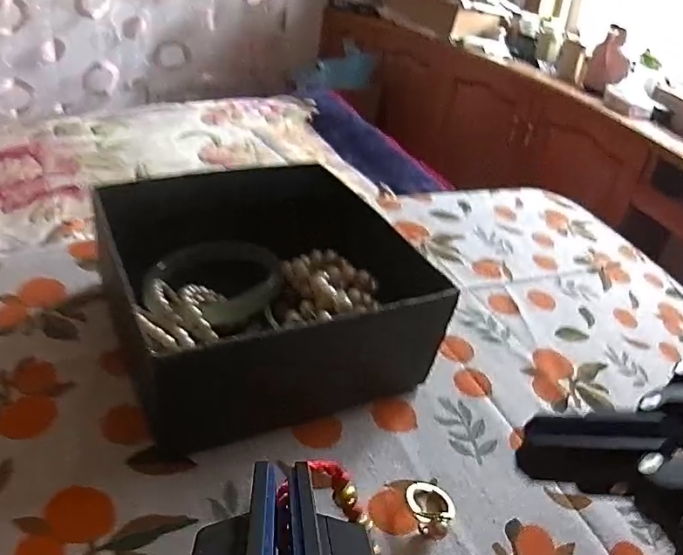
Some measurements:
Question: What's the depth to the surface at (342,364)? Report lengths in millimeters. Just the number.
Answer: 204

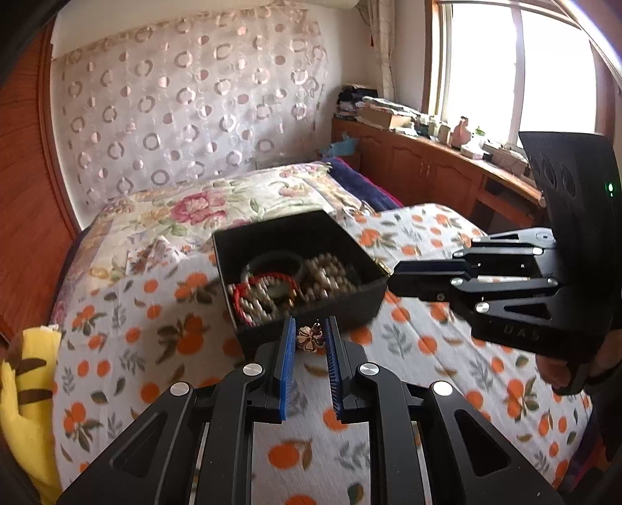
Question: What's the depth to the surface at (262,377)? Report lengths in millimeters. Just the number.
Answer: 76

